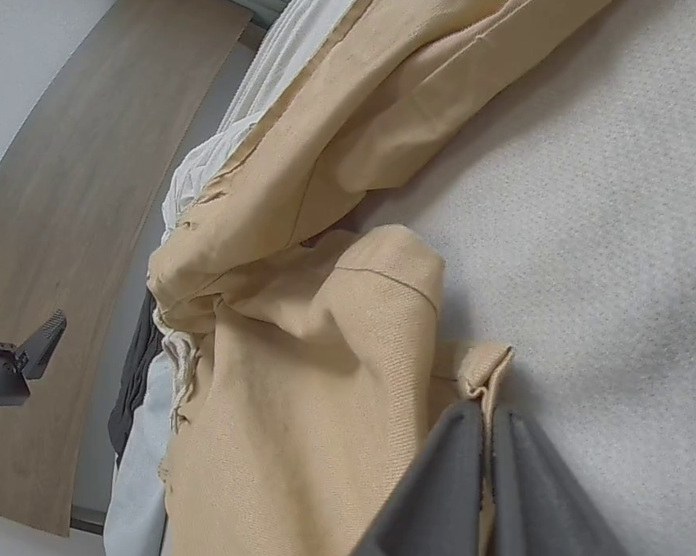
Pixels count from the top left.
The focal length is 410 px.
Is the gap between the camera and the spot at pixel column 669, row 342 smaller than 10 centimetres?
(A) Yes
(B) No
A
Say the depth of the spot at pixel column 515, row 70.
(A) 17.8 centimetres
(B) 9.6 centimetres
B
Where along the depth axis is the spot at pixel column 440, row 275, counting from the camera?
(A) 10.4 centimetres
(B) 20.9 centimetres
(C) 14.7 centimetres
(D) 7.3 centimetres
A
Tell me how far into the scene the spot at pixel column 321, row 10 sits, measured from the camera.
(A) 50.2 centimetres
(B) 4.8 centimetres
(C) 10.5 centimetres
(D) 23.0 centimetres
A
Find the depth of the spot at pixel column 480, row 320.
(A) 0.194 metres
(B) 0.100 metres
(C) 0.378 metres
B
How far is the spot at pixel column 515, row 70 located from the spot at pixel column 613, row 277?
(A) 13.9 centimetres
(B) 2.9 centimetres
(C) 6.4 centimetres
C
